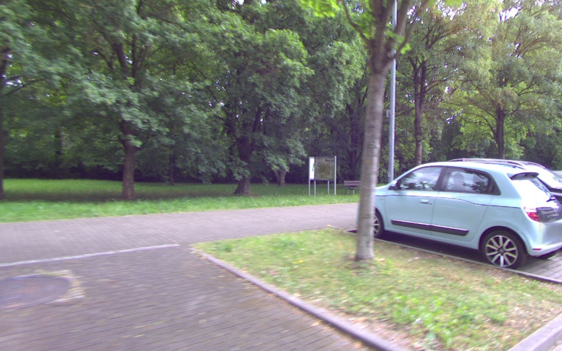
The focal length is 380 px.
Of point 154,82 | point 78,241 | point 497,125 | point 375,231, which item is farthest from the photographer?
point 497,125

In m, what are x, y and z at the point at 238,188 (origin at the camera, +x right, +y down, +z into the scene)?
(-1.88, 0.58, 17.36)

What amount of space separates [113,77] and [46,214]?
562cm

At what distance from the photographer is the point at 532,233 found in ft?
17.4

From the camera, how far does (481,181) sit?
597 cm

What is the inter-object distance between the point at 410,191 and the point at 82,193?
15.2m

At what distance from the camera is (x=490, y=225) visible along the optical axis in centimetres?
570

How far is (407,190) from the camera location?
272 inches

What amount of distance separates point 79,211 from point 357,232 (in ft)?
19.9

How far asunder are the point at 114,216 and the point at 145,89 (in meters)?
4.30

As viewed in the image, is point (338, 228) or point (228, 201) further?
point (228, 201)

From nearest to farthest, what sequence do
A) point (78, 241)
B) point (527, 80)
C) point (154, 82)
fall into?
point (78, 241)
point (154, 82)
point (527, 80)

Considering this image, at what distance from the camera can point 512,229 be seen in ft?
18.0

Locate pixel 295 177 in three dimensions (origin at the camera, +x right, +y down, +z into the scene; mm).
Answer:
(1438, 171, 36429)

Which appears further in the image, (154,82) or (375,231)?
(154,82)

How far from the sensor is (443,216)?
250 inches

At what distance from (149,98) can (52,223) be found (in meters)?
6.72

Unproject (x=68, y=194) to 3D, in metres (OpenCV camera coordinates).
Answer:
(-8.78, 0.76, 16.18)

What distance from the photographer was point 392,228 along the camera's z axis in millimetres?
7171

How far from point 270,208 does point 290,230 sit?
133 inches

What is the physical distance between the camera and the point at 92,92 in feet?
32.2

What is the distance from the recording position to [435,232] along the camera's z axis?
6450mm

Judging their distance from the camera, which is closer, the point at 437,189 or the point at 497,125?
the point at 437,189
